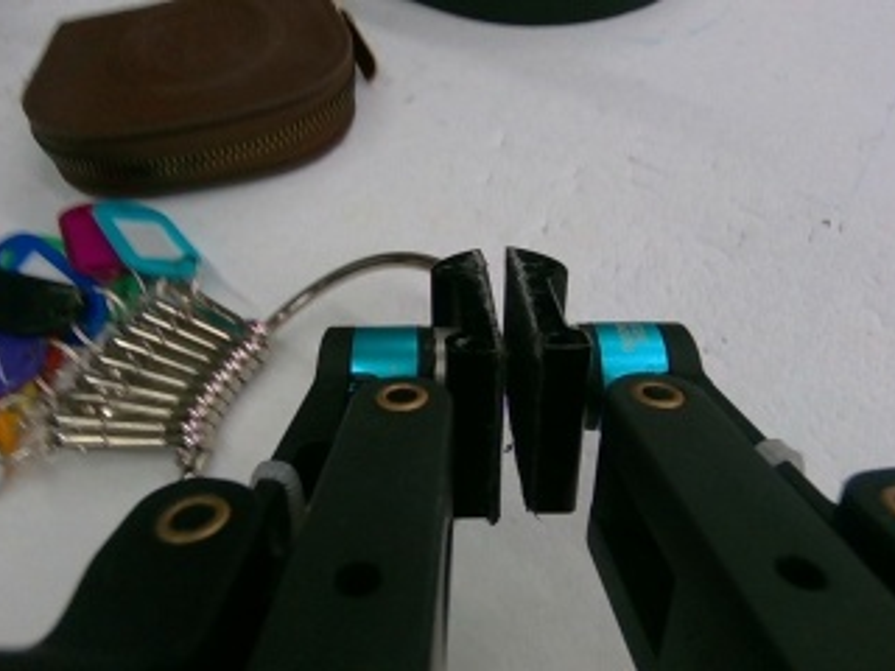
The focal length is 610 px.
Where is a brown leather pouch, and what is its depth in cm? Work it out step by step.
Location: (191, 90)
Edges: (32, 121), (371, 60)
Size in pixels = sqrt((371 - 32)^2 + (121 - 60)^2) = 344 px
Actual size ≈ 11.7 cm
Depth = focal length * actual size / size in pixels = 610 * 11.7 / 344 = 20.7 cm
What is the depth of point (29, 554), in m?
0.140
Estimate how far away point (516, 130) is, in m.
0.213
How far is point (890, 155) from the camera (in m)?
0.196
